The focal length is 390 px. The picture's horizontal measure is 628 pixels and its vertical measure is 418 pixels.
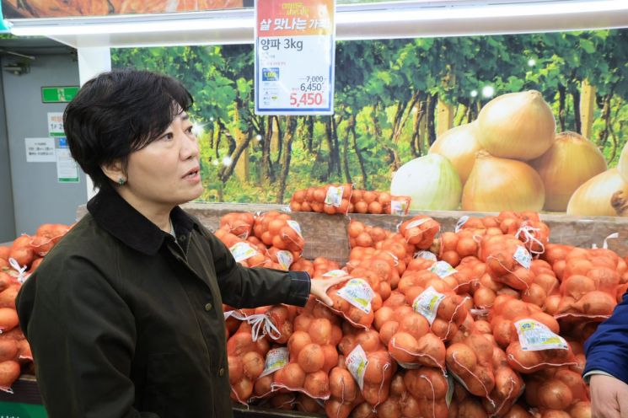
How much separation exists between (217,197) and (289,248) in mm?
1954

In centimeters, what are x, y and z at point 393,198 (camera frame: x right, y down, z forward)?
(61, -8, 295)

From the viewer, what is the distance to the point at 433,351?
4.28ft

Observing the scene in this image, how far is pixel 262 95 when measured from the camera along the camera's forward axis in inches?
125

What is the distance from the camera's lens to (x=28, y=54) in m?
4.89

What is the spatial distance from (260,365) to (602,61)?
3483 millimetres

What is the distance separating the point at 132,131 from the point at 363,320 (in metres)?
1.07

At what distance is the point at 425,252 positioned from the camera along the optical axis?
2.29 m

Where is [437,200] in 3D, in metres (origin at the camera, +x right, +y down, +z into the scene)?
(1.13, -0.08, 3.54)

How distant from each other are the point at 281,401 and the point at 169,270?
0.79 meters

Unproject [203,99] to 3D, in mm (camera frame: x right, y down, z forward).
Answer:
(-1108, -1095, 3875)

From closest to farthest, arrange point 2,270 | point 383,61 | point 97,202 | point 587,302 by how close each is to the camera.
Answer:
point 97,202 < point 587,302 < point 2,270 < point 383,61

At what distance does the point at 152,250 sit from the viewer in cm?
107

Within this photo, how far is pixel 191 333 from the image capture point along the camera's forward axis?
1.11 meters

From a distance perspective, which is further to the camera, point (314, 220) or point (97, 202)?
point (314, 220)

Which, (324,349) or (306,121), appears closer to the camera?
(324,349)

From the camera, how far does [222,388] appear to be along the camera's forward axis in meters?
1.27

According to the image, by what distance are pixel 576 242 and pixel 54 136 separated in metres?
5.92

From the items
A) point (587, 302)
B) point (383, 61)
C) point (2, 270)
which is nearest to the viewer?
point (587, 302)

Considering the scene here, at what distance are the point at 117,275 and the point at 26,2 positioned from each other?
3.41 meters

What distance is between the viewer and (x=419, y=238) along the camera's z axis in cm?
226

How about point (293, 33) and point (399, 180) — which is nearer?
point (293, 33)

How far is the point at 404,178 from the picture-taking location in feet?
11.8
